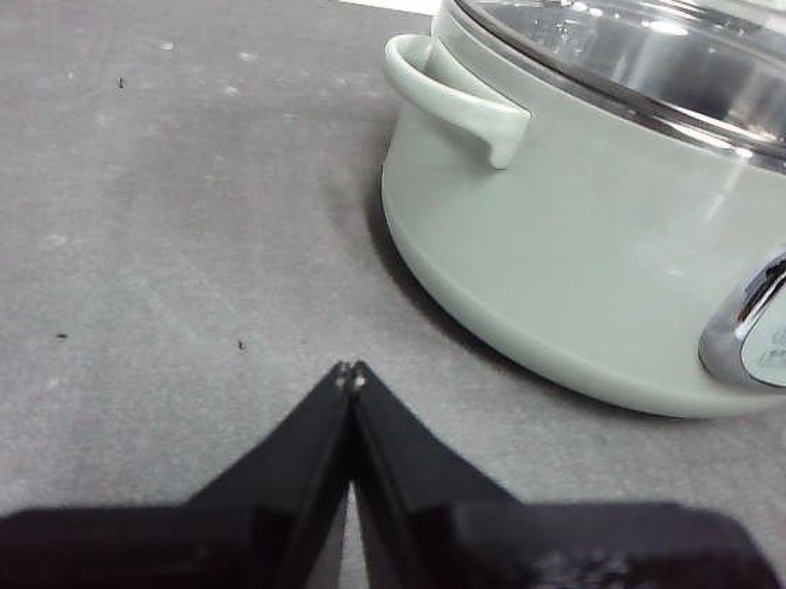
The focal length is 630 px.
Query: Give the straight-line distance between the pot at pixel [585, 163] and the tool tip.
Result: Approximately 5.5 in
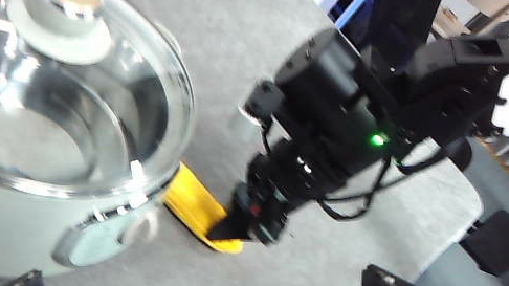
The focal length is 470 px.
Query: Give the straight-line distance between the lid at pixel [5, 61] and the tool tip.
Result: Approximately 14.5 in
